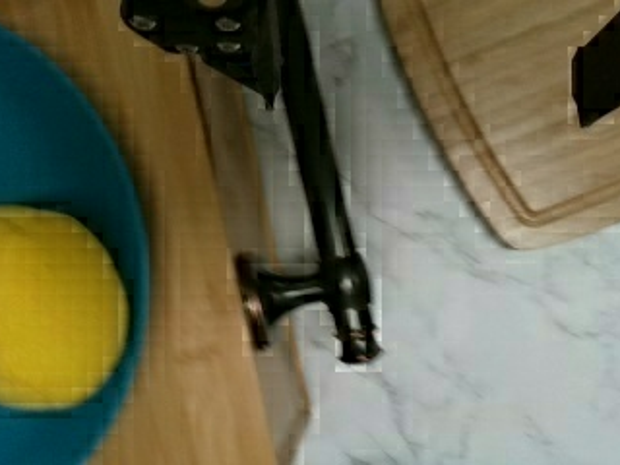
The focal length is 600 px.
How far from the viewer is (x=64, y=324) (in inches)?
8.51

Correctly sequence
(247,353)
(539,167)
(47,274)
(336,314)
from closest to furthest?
(47,274) < (247,353) < (336,314) < (539,167)

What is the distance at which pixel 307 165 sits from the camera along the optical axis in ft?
1.029

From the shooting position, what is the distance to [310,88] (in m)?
0.313

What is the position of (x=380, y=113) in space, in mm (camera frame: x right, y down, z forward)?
(47, -79, 397)

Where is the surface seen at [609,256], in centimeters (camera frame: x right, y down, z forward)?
(18.9, 1.5, 38.2)

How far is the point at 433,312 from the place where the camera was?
15.60 inches

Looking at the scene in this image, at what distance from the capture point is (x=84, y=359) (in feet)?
0.733

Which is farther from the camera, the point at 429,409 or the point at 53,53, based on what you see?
the point at 429,409

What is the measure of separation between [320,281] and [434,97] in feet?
0.482

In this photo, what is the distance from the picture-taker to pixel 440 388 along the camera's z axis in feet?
1.303

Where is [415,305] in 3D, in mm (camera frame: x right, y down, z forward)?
(70, 48, 398)

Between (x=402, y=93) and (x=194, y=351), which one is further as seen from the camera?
(x=402, y=93)

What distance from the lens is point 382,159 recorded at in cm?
39.8

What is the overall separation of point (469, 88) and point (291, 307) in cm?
18.0

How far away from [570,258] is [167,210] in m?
0.257

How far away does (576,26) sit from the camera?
0.368 metres

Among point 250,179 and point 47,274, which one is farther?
point 250,179

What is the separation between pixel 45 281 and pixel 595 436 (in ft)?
1.137

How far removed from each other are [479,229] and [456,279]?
3.6 cm

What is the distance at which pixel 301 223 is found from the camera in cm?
40.7

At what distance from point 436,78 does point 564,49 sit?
78 mm

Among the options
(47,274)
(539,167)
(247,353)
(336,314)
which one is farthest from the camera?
(539,167)
